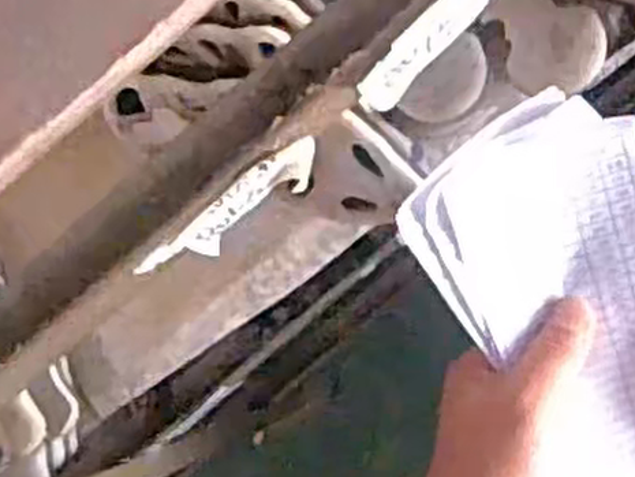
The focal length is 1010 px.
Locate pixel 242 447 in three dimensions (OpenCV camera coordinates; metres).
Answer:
(-0.111, 0.313, 1.544)

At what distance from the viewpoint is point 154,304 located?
0.856m

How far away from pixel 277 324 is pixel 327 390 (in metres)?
0.651

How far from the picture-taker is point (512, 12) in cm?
74.6

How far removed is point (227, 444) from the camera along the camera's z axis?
5.086 feet

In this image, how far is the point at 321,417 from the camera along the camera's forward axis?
1.510 m

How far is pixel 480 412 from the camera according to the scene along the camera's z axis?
44.7cm

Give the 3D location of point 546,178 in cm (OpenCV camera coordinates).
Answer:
(10.4, -2.7, 45.0)

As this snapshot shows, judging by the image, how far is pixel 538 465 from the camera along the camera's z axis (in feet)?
1.450

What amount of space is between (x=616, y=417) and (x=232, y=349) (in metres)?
0.450

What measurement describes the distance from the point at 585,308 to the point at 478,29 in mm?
352

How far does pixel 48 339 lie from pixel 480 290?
185 millimetres

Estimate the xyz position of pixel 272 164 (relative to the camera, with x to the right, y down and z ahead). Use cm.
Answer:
(-1.8, -2.9, 40.1)

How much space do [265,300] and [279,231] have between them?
2.43 inches

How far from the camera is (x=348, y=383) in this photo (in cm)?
150.4

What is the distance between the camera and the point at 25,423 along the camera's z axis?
28.58 inches

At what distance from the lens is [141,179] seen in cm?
42.6
